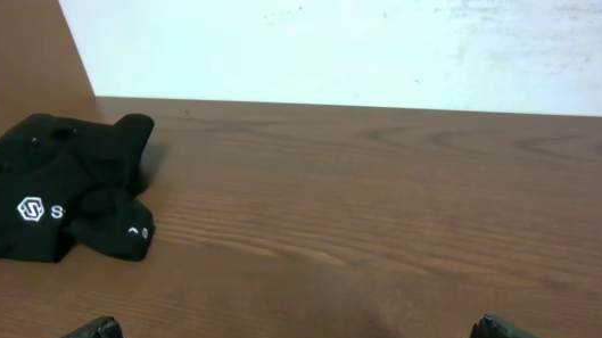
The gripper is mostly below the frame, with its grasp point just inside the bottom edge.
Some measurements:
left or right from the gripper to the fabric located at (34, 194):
Left
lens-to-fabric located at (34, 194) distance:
331 mm
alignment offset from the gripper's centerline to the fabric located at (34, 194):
Left: 238 mm and down: 64 mm
